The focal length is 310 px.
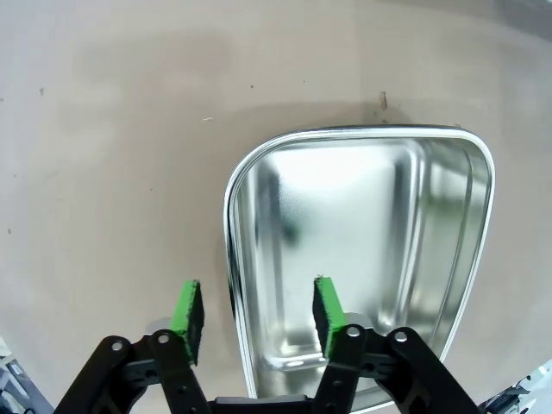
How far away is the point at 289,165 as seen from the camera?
0.536 ft

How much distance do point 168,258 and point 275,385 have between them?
0.132 metres

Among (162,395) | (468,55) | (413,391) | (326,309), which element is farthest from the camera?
(162,395)

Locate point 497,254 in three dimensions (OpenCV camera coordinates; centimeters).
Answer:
(18.9, 3.4, 21.1)

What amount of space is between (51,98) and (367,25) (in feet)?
0.570

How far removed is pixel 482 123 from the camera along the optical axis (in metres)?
0.166

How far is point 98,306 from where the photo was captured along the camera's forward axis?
0.184 meters

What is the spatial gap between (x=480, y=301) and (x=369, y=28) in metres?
0.241

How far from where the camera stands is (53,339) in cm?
19.2

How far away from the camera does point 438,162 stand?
6.67 inches

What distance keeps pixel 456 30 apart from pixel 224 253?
0.196 metres

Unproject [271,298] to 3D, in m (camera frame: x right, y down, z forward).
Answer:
(0.001, 0.055, 0.195)

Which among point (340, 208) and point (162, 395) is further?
point (162, 395)

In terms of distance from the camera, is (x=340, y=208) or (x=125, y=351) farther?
(x=340, y=208)

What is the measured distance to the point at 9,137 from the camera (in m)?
0.134

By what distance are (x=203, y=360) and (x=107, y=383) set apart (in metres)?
0.143

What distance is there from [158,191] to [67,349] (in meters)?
0.161

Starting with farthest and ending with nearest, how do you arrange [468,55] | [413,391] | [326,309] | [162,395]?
[162,395]
[468,55]
[326,309]
[413,391]

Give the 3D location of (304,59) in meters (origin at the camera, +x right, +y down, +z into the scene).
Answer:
(0.018, -0.077, 0.143)

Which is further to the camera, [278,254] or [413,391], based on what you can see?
[278,254]

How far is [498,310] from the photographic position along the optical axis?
24.0 centimetres

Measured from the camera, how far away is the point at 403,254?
0.637 feet

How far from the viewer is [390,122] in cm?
16.0
